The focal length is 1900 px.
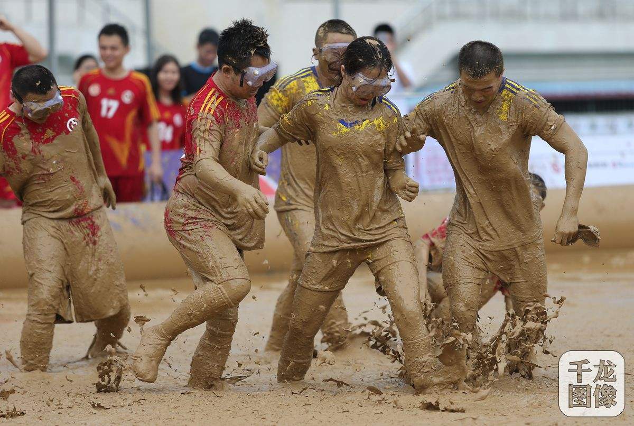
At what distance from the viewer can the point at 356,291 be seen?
19.0 meters

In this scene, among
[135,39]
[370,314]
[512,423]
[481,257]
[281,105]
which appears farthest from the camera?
[135,39]

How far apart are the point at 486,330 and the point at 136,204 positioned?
5.85 meters

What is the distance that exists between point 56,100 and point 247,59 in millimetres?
2201

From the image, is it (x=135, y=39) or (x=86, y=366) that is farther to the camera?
(x=135, y=39)

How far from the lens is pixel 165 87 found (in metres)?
20.7

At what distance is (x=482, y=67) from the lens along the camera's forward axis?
34.5 feet

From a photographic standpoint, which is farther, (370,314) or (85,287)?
(370,314)

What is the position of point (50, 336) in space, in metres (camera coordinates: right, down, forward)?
(-1.81, 0.84, 12.93)

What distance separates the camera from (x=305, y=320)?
11367mm

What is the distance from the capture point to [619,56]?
164 ft

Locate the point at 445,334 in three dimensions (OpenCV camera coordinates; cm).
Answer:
(76, 72, 1127)

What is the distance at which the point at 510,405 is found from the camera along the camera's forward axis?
1040 centimetres

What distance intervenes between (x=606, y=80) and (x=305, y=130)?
125ft

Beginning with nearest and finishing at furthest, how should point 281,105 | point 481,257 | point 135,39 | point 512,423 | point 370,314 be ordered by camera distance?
point 512,423 < point 481,257 < point 281,105 < point 370,314 < point 135,39

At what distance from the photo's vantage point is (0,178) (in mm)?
19484

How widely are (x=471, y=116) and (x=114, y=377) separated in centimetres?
316

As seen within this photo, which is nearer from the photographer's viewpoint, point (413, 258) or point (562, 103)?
point (413, 258)

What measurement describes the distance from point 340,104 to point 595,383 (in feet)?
6.99

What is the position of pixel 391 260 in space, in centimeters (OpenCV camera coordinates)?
(43, 27, 1083)

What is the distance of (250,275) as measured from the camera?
20781mm

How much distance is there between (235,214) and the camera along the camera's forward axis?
11281 mm

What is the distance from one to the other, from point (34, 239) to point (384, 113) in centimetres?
316
